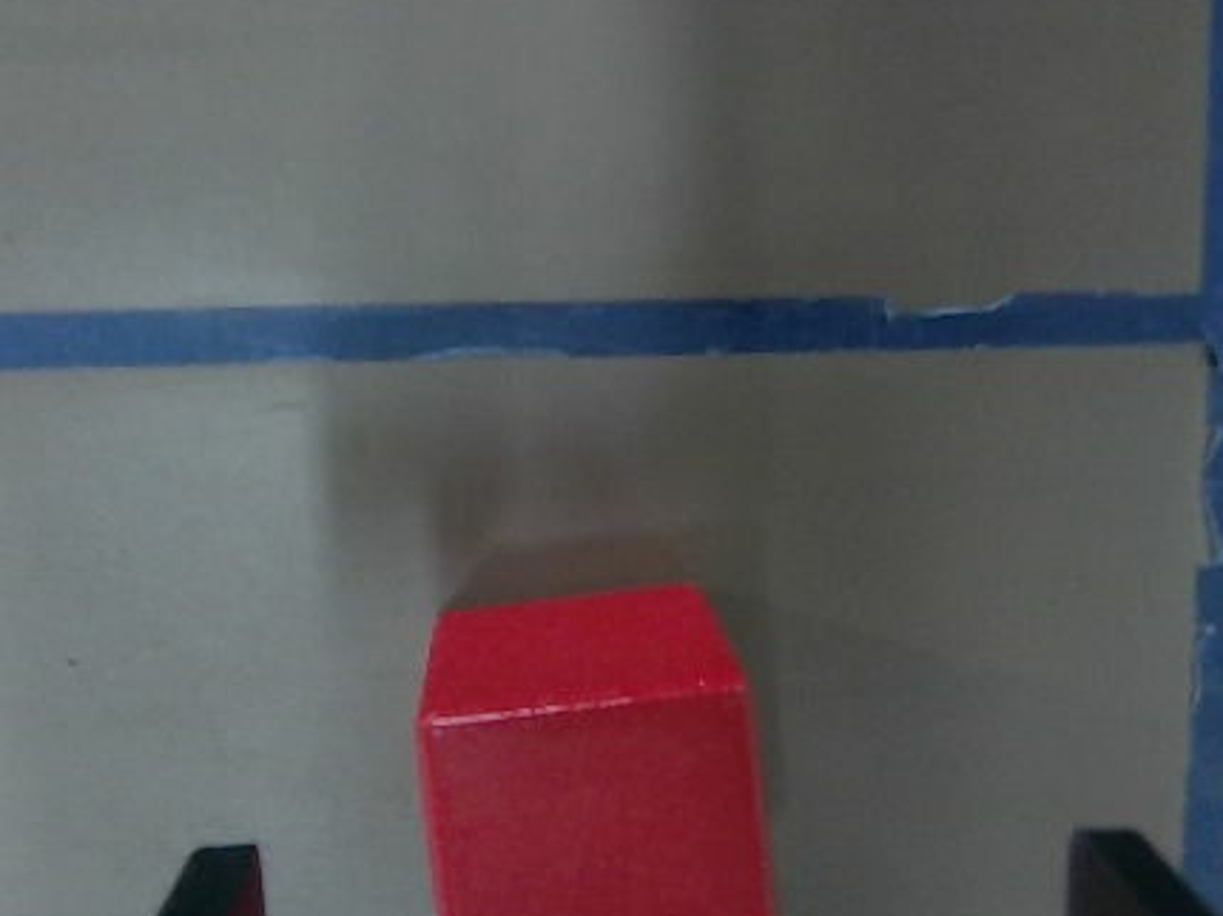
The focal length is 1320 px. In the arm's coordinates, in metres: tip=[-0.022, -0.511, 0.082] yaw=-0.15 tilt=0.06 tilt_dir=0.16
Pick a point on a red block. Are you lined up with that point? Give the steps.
Red block: at (587, 732)
Spot straight below the gripper: (631, 775)
Gap right in the picture ~ -0.006 m
Gap up in the picture ~ 0.007 m
Picture right, in the arm's axes = (cos(yaw), sin(yaw)) = (cos(-0.15), sin(-0.15)) = (0.989, -0.149)
Picture up, in the arm's axes = (-sin(yaw), cos(yaw)) = (0.149, 0.989)
Move = gap right * picture right + gap up * picture up = -0.006 * (0.989, -0.149) + 0.007 * (0.149, 0.989) = (-0.005, 0.008) m
New position = tip + move = (-0.022, -0.511) + (-0.005, 0.008) = (-0.027, -0.503) m
Distance to move = sqrt((-0.005)**2 + 0.008**2) = 0.009 m
Lined up (within 0.02 m)? 0.009 < 0.02, so yes
